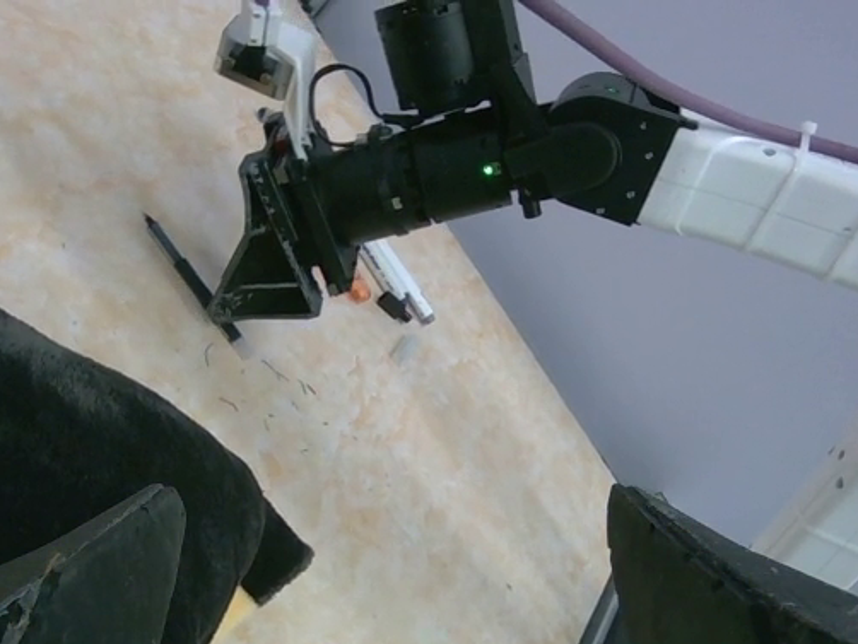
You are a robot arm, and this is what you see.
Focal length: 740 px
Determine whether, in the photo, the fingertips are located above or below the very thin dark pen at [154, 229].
below
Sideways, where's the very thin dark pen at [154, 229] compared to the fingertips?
16.2 cm to the left
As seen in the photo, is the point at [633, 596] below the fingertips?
yes
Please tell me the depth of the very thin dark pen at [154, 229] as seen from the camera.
approx. 50.1 cm
